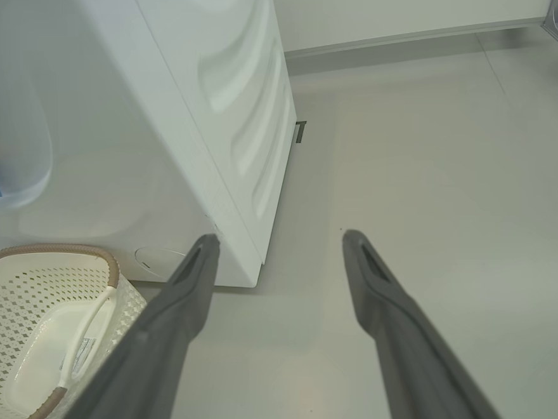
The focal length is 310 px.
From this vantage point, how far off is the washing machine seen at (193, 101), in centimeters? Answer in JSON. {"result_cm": 30.5}
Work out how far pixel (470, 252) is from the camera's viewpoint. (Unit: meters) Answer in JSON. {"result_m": 0.457}
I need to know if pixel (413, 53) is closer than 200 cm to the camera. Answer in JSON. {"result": true}
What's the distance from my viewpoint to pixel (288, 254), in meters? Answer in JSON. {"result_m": 0.524}
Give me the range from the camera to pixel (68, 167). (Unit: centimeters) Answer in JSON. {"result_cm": 30.7}
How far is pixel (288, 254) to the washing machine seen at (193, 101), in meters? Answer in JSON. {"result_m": 0.302}
